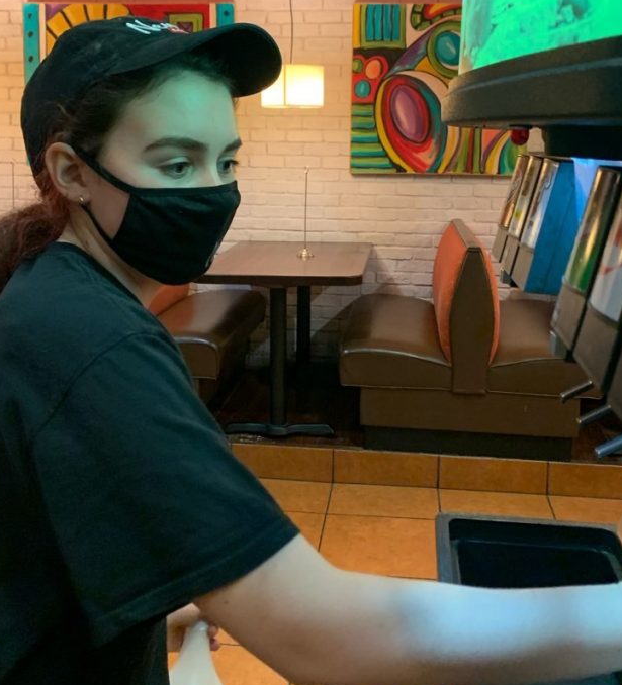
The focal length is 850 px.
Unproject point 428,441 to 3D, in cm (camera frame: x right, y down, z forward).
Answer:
(55, 46, 394)

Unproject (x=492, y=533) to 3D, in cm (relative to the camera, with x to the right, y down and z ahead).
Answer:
(29, 31, 137)

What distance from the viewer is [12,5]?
5.26 meters

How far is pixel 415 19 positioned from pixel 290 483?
2.84 meters

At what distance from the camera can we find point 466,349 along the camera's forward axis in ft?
12.5

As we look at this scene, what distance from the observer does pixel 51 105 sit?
3.07 ft

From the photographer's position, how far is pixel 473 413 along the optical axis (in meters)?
3.84

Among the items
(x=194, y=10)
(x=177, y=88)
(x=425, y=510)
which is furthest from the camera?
(x=194, y=10)

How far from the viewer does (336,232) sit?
5301 mm

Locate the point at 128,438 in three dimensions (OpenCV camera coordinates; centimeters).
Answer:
(-15, 8, 71)

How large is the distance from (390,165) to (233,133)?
431 cm

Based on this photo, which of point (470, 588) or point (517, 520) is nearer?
point (470, 588)

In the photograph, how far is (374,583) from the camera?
0.74m

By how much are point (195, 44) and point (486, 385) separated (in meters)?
3.10

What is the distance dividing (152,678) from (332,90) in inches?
180

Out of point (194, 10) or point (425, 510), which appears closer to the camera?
point (425, 510)

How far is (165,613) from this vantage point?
2.33ft

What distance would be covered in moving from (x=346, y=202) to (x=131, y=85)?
14.5ft

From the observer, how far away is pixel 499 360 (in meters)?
3.82

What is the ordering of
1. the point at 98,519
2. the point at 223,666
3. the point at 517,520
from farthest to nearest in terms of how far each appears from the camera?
the point at 223,666 → the point at 517,520 → the point at 98,519

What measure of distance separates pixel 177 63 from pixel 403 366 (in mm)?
3011

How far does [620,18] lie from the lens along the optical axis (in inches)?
22.4

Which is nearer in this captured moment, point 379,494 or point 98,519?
point 98,519
